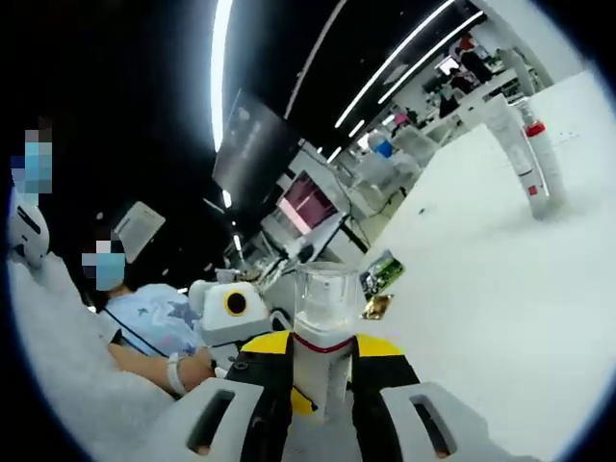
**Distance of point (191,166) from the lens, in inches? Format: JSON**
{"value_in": 94.1}

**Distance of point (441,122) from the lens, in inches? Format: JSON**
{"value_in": 70.3}

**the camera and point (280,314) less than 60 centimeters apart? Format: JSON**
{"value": false}

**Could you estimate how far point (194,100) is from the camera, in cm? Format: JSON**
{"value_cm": 155.5}

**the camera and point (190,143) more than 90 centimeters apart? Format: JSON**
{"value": true}

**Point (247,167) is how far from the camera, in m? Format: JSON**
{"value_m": 0.830}

